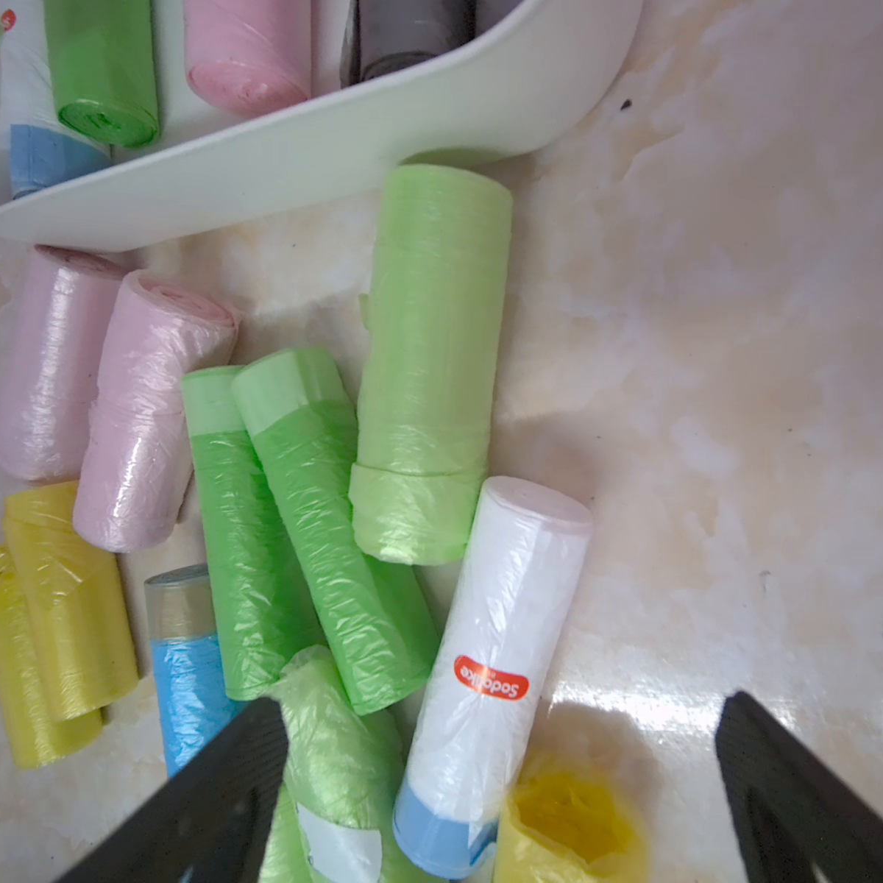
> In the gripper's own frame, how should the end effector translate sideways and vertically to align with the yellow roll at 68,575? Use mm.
left by 251 mm and down by 107 mm
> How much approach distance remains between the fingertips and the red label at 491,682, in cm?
6.3 cm
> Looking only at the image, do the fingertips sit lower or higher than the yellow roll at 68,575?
lower
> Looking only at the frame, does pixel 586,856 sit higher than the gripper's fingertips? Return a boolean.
false
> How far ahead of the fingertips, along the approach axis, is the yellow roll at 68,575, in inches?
6.4 in
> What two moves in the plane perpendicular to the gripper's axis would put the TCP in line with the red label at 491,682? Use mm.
left by 1 mm and down by 66 mm
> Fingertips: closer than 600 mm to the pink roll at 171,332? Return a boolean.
true
